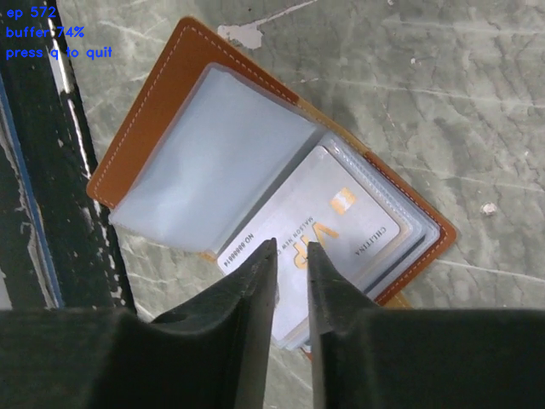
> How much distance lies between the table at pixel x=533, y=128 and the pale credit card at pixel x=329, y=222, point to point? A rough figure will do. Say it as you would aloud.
four inches
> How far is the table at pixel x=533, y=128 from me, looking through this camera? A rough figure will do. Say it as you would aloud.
six inches
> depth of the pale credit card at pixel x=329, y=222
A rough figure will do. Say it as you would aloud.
seven inches
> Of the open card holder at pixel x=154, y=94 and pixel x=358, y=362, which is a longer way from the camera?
the open card holder at pixel x=154, y=94
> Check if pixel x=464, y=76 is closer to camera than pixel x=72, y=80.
yes
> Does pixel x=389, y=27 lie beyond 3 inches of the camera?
yes
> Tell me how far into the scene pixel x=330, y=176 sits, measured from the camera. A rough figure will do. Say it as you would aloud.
seven inches
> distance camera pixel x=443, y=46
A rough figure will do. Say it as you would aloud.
six inches
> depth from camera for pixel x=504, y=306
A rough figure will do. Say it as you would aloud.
six inches
